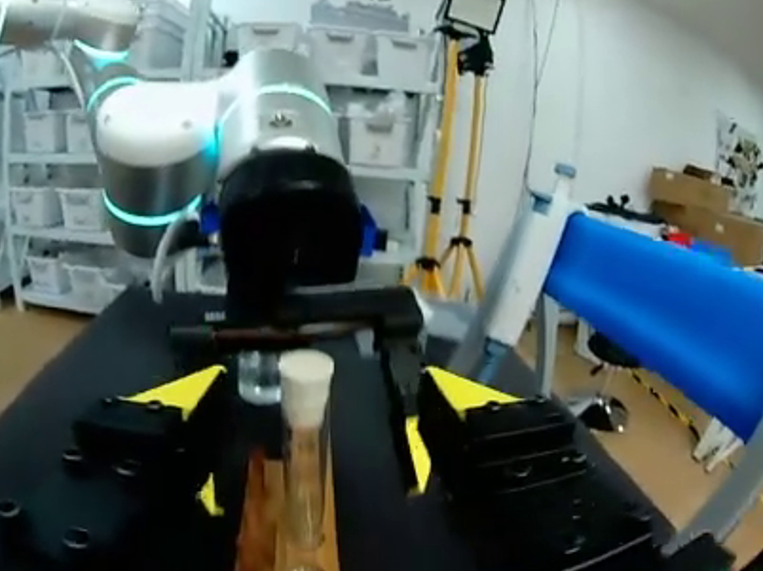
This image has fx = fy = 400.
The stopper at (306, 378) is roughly 19mm across.
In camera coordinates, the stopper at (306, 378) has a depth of 149mm.
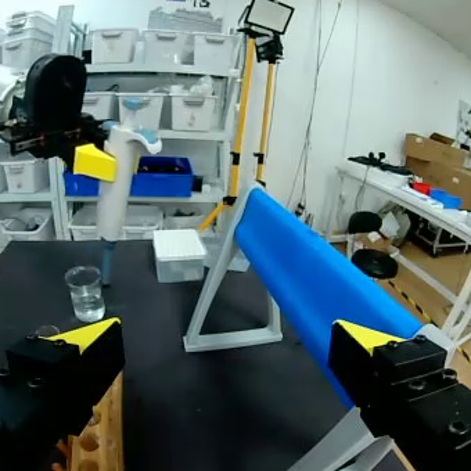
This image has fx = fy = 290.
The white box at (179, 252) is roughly 109mm across.
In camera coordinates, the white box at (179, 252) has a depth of 601mm.
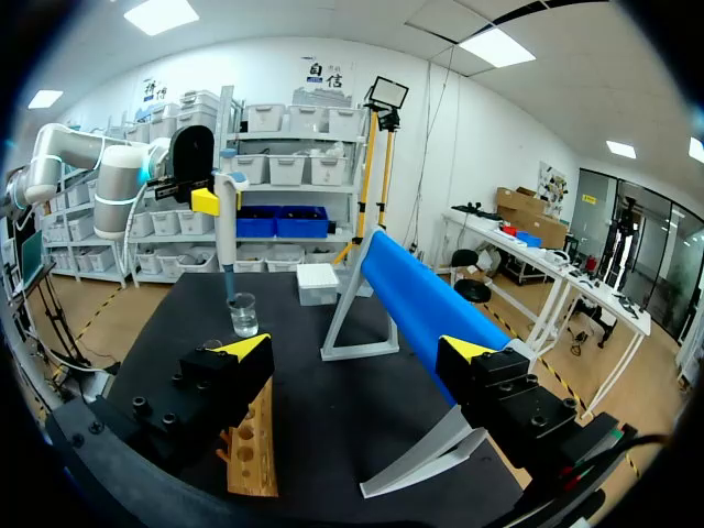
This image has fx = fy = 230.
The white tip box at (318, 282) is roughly 109mm across.
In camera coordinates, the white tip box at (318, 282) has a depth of 601mm.
